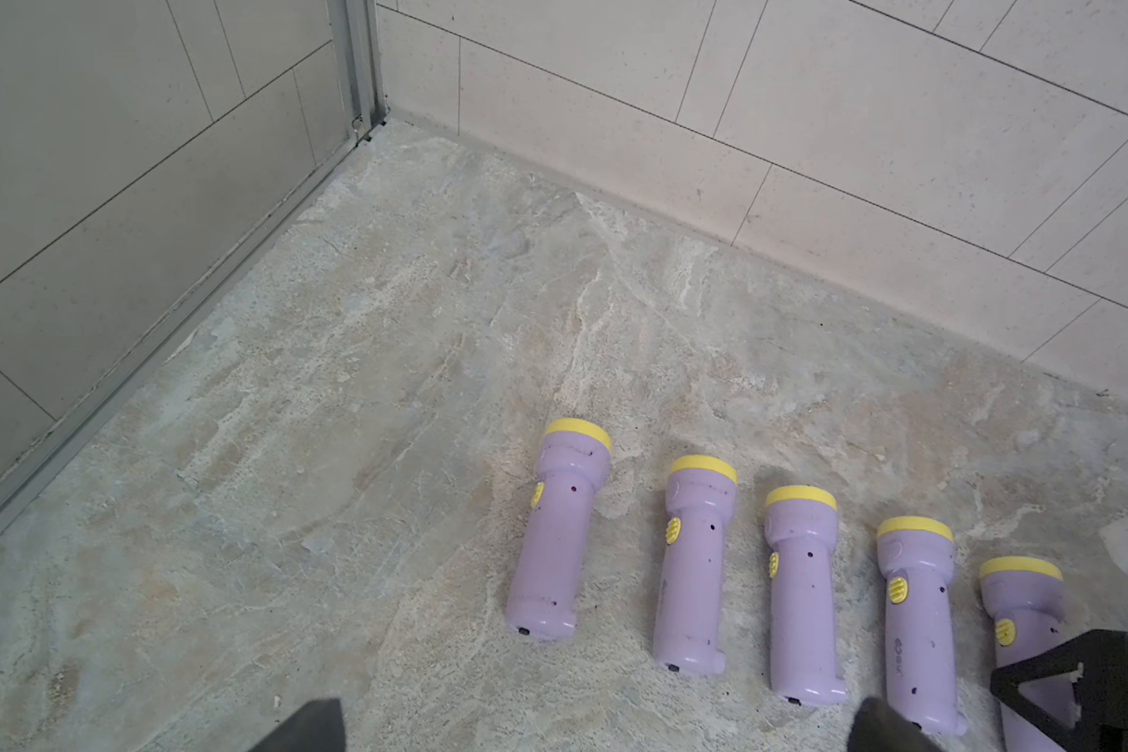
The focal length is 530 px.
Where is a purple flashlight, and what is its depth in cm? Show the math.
Position in the image: (576, 444)
Opposite edges: (529, 523), (587, 535)
Apparent size = √((587 − 529)² + (535 − 523)²) = 59 px
True size ≈ 3.4 cm
Distance from the camera = focal length × true size ÷ apparent size = 530 × 3.4 ÷ 59 = 30.5 cm
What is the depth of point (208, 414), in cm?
32.5
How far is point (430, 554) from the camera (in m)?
0.312
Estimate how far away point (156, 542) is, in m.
0.284
